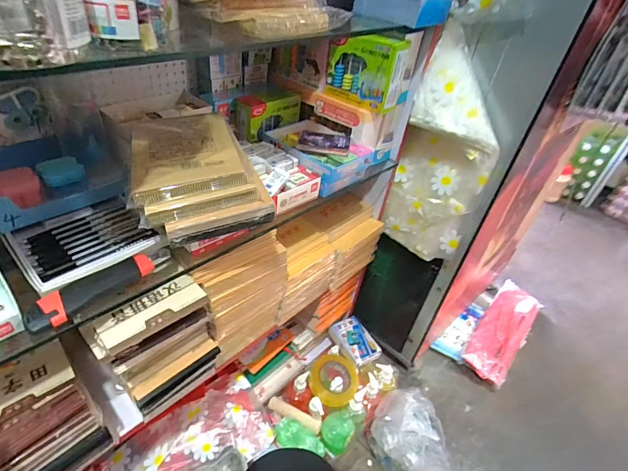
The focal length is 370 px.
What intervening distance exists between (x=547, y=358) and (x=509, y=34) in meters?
1.129

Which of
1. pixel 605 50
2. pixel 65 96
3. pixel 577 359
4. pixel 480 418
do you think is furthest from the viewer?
pixel 577 359

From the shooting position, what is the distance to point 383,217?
0.880 metres

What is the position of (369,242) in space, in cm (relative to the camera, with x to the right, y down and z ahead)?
(12.2, 1.5, 85.1)

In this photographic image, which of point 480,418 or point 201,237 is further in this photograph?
point 480,418

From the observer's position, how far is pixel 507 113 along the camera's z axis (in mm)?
710

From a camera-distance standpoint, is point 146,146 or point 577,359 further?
point 577,359

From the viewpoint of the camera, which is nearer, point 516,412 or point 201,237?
point 201,237

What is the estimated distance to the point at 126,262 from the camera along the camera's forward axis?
0.439 meters

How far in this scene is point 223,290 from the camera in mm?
542

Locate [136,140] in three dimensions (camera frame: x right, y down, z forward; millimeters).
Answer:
(-236, -126, 477)

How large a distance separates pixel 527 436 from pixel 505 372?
172 mm

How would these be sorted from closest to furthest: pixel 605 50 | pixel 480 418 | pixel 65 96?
pixel 65 96 → pixel 605 50 → pixel 480 418

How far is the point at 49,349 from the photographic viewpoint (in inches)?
19.12

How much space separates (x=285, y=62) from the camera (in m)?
0.729

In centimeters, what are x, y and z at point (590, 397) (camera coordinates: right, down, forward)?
(87.2, 51.3, 126.8)

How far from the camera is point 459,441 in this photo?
1.020 meters

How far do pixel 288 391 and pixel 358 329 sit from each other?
0.799 feet

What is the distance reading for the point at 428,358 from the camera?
1.198 metres

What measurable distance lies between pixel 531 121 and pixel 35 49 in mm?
708

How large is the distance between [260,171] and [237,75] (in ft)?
0.781

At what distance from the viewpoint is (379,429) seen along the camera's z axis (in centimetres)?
84.9

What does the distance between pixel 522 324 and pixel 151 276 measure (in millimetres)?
1303
